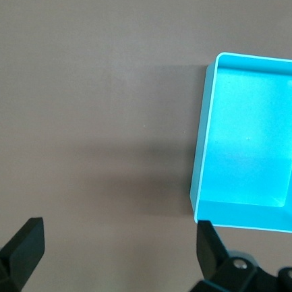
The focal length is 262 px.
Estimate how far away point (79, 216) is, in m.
0.588
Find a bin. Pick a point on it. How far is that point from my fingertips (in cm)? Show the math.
Where the fingertips would meet: at (122, 226), depth ~ 16.4 cm
Bin: at (259, 136), depth ~ 56.0 cm
Forward = object depth - fingertip depth = 56.0 - 16.4 = 39.6 cm
Right of the fingertips ~ 26.8 cm
Down from the fingertips ~ -4.8 cm
Total distance = sqrt(forward**2 + right**2 + down**2) = sqrt(39.6**2 + 26.8**2 + (-4.8)**2) = 48.1 cm
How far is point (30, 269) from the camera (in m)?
0.132
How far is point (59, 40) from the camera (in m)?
0.535
